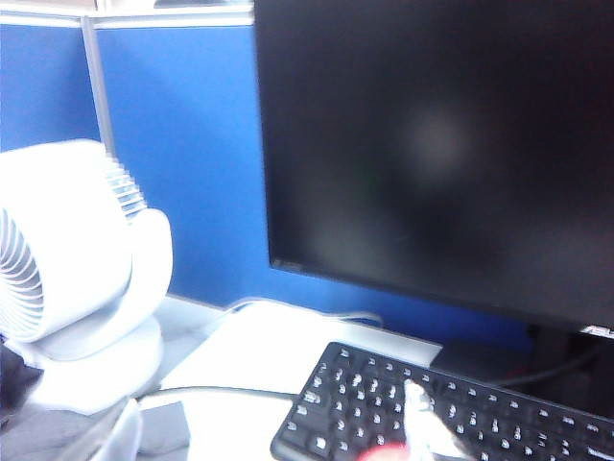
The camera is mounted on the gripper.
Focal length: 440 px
Say which is nearer to the lens: the spot at (204, 358) or the spot at (274, 426).
spot at (274, 426)
I'm trying to tell which is farther from the camera, the spot at (27, 144) or the spot at (18, 215).
spot at (27, 144)
Give the 3D distance separating the spot at (274, 426) and the spot at (204, 358). Answer in cm. Just the number.
14
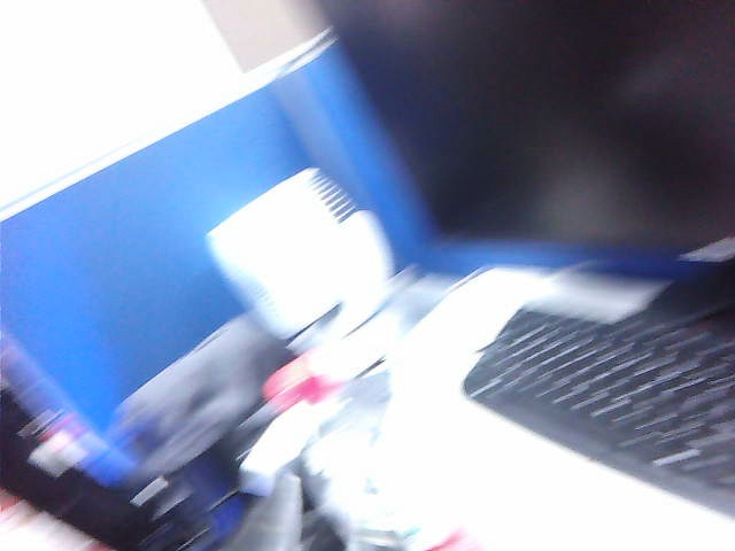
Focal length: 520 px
Say which is nearer to the lens: the spot at (322, 108) or the spot at (559, 79).
spot at (559, 79)
I'm trying to tell which is farther from the camera, the spot at (222, 300) or the spot at (194, 80).
spot at (194, 80)
Give the 3D distance separating the spot at (222, 300) and the spot at (194, 80). Answer in cm. Just the number.
91
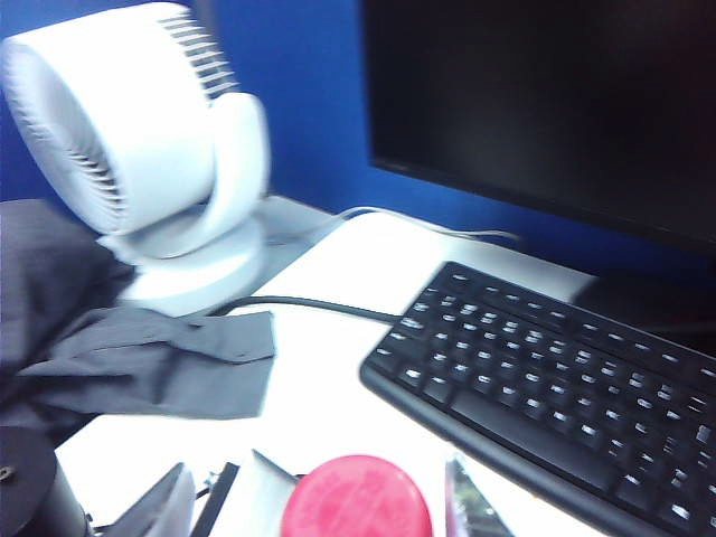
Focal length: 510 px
Say which is nearer to the lens: the spot at (250, 253) or the spot at (559, 295).
spot at (559, 295)
I'm trying to tell which is farther from the camera, the spot at (665, 490) or the spot at (75, 421).
spot at (75, 421)
Give the 3D distance separating the spot at (665, 490) and the spot at (102, 292). Answer in cm. Just the number.
50
